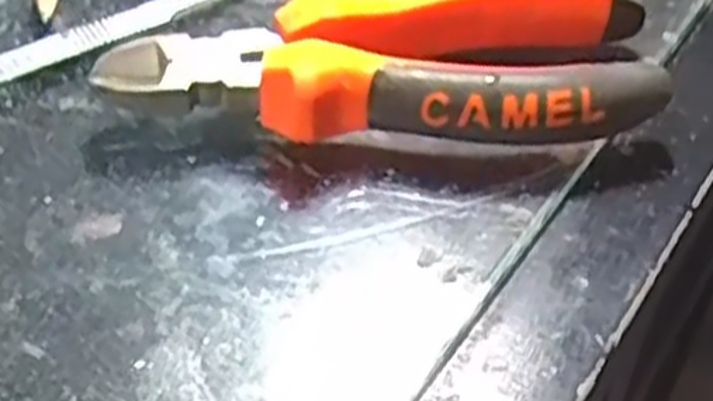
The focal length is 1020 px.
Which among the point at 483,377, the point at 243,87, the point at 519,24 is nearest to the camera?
the point at 483,377

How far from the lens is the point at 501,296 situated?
24.8 cm

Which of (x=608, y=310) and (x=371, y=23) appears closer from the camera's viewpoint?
(x=608, y=310)

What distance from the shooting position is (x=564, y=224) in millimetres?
266

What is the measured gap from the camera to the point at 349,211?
0.867ft

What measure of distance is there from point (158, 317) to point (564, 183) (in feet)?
0.37

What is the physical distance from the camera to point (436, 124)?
26.8cm

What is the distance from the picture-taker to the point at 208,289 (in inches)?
9.72

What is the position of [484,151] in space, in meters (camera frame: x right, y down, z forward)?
(0.035, -0.013, 0.274)

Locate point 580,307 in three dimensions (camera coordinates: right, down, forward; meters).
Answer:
(0.054, 0.026, 0.246)

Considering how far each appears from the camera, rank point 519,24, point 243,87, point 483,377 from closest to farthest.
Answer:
1. point 483,377
2. point 243,87
3. point 519,24

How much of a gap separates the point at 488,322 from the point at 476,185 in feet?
0.14

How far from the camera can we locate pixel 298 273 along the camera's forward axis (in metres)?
0.25

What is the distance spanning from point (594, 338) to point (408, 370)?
0.05 m

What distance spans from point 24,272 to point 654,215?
16.0 cm

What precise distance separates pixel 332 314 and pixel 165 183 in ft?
0.20

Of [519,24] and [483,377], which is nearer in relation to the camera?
[483,377]

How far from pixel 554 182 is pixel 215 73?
9.6cm

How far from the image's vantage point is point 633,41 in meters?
0.31

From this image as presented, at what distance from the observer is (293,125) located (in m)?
0.27

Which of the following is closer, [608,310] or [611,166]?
[608,310]

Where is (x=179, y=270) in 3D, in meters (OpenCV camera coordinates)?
(-0.043, 0.017, 0.251)

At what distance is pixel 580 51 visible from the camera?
0.31m
